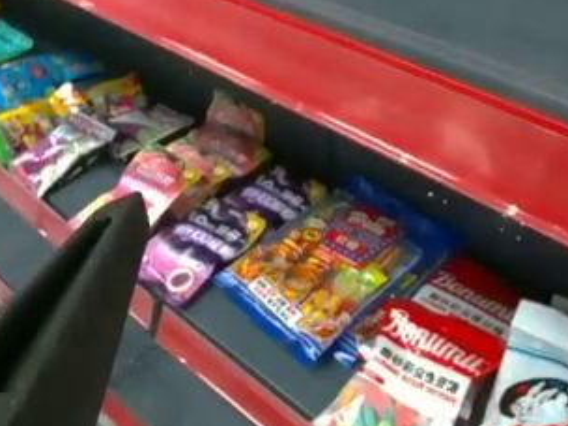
Operator: what depth is the surface at 286,339 at
I need it in centimeters. No need to be exact. Digits only.
Robot: 62
Operator: Report the depth value at the surface at 438,228. I need it in centimeters. No need to be exact. Digits only.
Robot: 71
Operator: Estimate the camera's range to the snack packets near 320,273. I need it in centimeters. No need to be exact. Digits only.
Robot: 67
Operator: How much further from the camera does the surface at 53,40 appear to be than the surface at 296,2 (centimeters)? No need to be exact. Digits only.
Robot: 97
Operator: distance camera the surface at 167,344
I need it in centimeters. No need to be exact. Digits only.
Robot: 70
